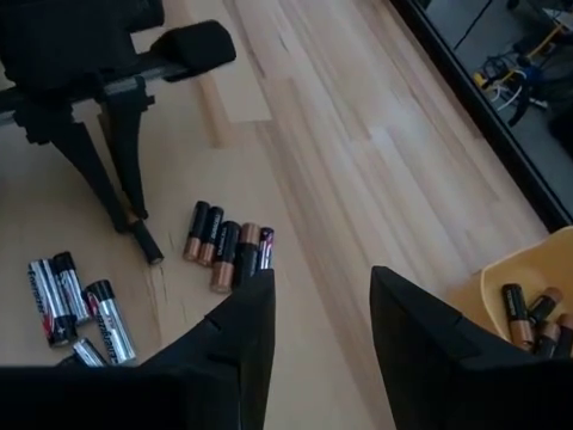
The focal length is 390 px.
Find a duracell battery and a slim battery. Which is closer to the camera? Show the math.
Duracell battery: at (201, 207), depth ≈ 27.2 cm
Slim battery: at (63, 258), depth ≈ 22.6 cm
Depths: 22.6 < 27.2
Closer to the camera: slim battery
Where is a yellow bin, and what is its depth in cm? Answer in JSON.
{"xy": [570, 263], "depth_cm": 32.4}
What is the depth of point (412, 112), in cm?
42.0
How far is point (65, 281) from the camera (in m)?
0.220
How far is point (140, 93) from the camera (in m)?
0.221
